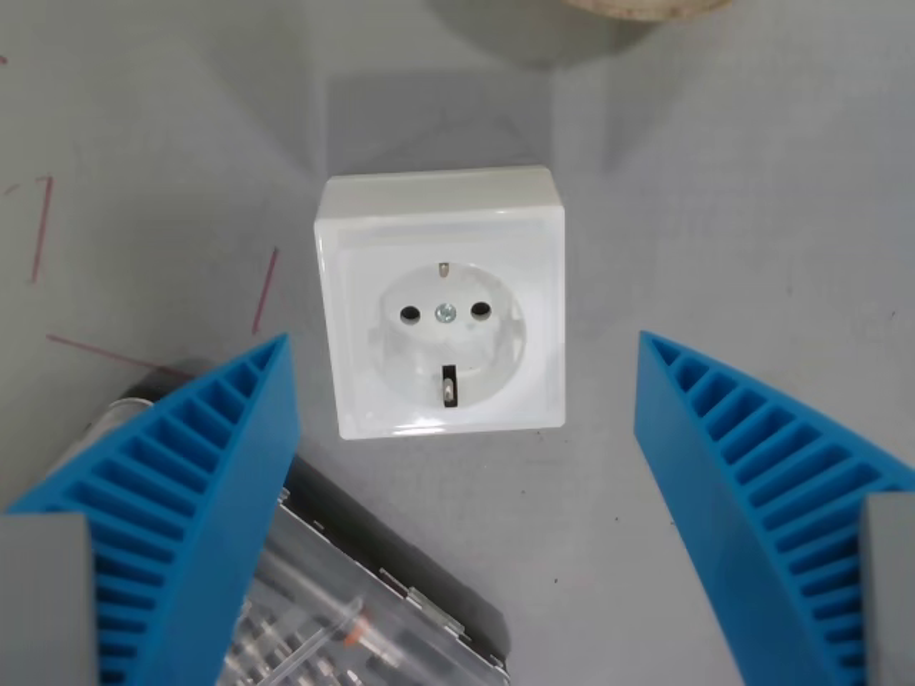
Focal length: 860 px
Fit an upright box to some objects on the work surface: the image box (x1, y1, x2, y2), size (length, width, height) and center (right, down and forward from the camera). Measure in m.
white power socket: [315, 167, 565, 439]; [0.060, 0.059, 0.048]; [-0.003, -0.014, 0.236] m

